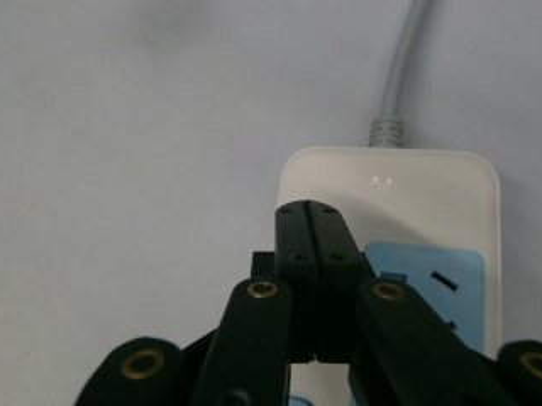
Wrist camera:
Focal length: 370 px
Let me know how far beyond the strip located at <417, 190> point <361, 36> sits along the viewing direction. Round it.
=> It's 2 inches deeper.
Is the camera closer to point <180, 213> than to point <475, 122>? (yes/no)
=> no
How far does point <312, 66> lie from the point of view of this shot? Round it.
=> Its depth is about 7 inches.
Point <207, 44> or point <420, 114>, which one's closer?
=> Point <420, 114> is the nearer one.
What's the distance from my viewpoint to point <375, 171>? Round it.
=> The depth is 5 inches.
